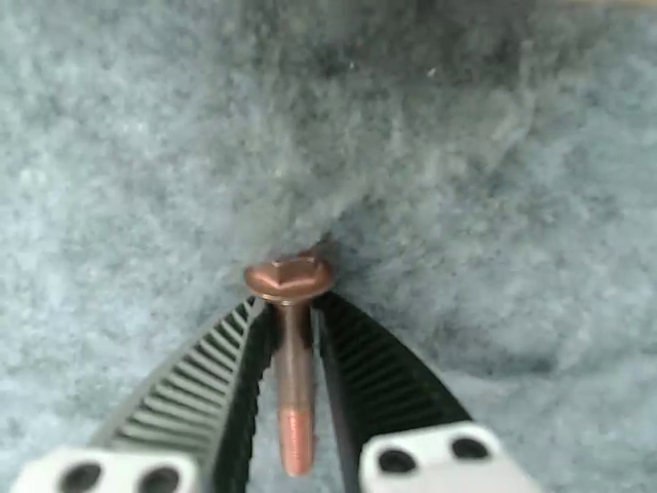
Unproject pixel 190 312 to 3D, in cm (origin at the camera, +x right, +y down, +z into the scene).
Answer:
(-3.3, 1.5, 11.1)

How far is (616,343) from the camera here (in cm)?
11.3

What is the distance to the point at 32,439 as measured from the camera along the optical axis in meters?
0.130

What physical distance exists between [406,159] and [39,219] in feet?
0.265

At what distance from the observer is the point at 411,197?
0.320 ft

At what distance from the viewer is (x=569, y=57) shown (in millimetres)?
85

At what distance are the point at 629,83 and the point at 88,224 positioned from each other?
11.3 cm

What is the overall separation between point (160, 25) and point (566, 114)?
78 millimetres

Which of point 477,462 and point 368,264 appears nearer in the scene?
point 477,462

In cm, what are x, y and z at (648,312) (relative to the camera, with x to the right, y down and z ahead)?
(7.5, 1.4, 10.9)

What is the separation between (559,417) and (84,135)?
133 millimetres

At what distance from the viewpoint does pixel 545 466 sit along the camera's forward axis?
0.432 feet

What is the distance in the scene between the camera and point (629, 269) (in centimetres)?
10.4

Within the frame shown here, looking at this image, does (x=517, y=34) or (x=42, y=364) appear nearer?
(x=517, y=34)

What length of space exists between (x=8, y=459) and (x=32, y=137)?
9.9 centimetres

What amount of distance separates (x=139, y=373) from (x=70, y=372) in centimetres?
1.8

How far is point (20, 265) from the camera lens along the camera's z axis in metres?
0.107

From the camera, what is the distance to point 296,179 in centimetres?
9.7

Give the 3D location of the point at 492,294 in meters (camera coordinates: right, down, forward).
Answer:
(0.038, 0.010, 0.107)

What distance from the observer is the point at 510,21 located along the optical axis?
83mm
